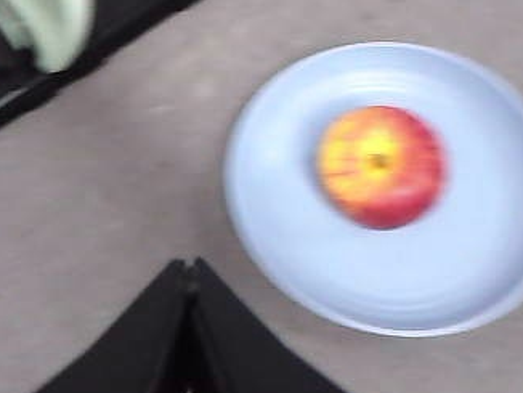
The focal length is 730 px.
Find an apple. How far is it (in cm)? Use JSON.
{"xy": [379, 154], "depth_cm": 42.2}
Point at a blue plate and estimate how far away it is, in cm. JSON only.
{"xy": [440, 275], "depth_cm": 43.8}
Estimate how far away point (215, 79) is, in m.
0.536
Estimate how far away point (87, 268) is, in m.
0.481
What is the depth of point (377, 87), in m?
0.501
